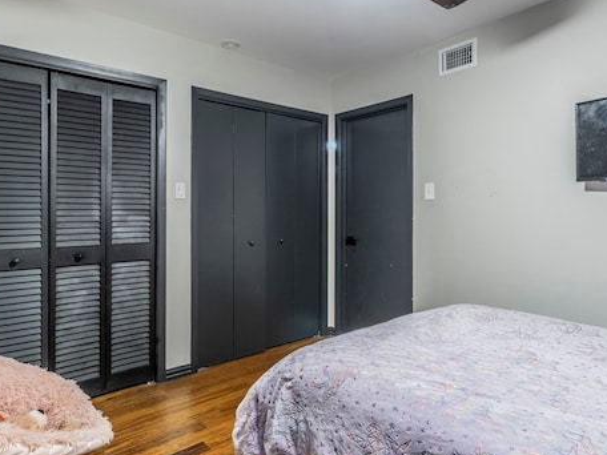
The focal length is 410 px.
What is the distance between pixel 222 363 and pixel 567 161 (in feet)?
8.94

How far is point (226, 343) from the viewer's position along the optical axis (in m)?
3.23

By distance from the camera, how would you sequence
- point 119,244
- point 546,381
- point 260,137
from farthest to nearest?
point 260,137
point 119,244
point 546,381

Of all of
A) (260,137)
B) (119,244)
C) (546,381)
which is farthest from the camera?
(260,137)

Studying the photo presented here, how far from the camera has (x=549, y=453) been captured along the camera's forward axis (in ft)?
2.76

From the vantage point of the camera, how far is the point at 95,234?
8.58ft

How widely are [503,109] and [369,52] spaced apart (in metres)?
1.13

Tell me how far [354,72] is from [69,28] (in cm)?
210

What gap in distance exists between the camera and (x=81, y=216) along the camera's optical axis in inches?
101

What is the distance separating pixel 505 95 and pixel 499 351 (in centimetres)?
175

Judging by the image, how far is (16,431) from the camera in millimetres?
1257

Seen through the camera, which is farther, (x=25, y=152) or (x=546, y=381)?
(x=25, y=152)

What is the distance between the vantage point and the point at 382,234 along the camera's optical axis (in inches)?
134

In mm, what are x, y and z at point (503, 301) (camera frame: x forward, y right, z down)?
(2530, 1271, 467)

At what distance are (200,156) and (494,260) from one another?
2165 mm

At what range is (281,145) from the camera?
3503mm

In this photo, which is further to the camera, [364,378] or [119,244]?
[119,244]

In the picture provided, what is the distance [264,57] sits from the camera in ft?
10.7

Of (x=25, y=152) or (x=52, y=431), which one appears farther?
(x=25, y=152)

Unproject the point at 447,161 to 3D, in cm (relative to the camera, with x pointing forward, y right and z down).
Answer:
(284, 102, -47)

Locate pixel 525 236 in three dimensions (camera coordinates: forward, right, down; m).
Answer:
(2.43, 1.35, 0.05)

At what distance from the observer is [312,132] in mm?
3712

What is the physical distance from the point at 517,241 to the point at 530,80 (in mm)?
976
